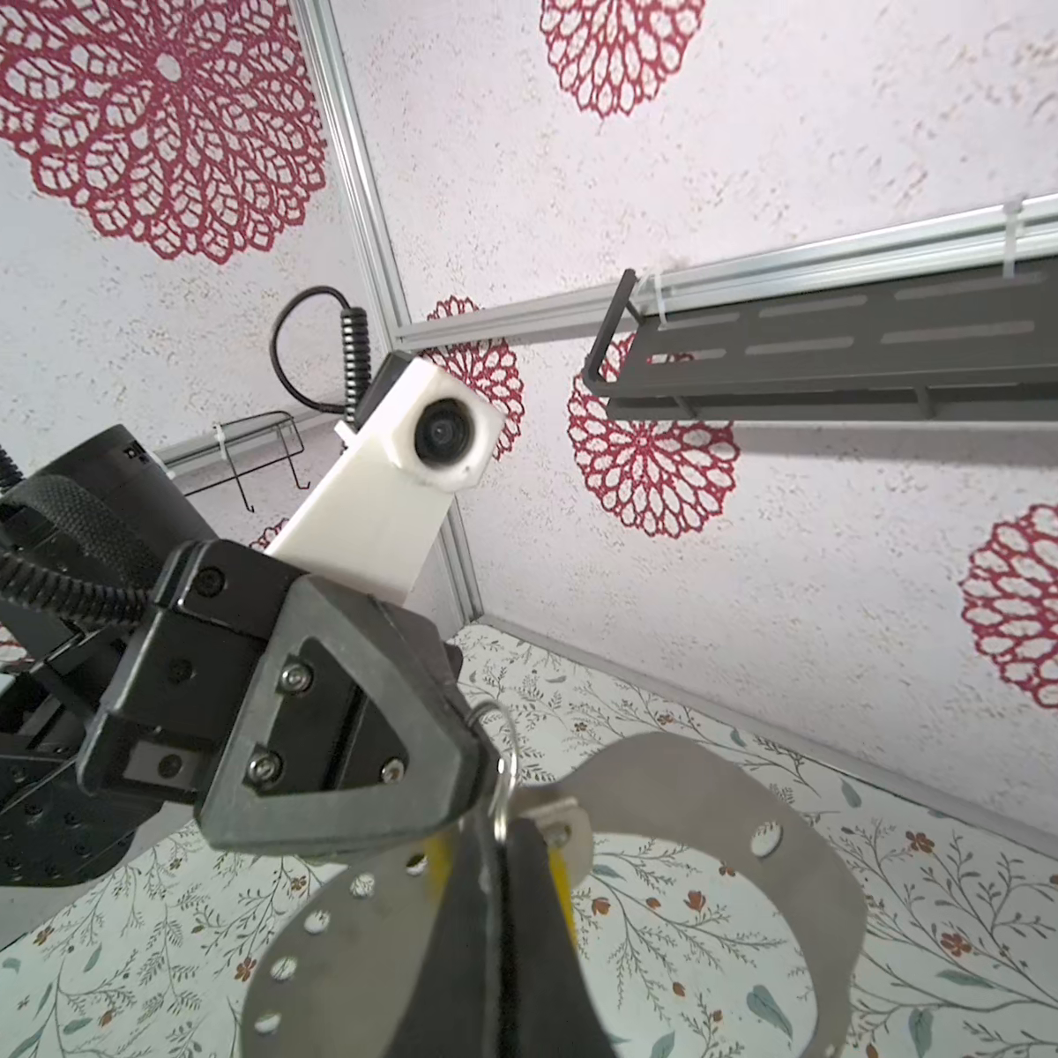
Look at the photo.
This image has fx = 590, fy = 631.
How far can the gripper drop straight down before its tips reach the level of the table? 37.0 centimetres
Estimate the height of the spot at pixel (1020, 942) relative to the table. 0.0 centimetres
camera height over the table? 44.7 centimetres
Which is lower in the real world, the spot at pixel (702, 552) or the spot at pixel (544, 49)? the spot at pixel (702, 552)
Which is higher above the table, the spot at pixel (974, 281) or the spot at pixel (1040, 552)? the spot at pixel (974, 281)
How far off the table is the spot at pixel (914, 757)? 0.0 centimetres
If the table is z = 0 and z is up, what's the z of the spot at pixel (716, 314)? 38.8 centimetres
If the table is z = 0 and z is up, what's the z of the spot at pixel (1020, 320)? 36.6 centimetres
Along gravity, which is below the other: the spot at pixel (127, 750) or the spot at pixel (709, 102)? the spot at pixel (127, 750)
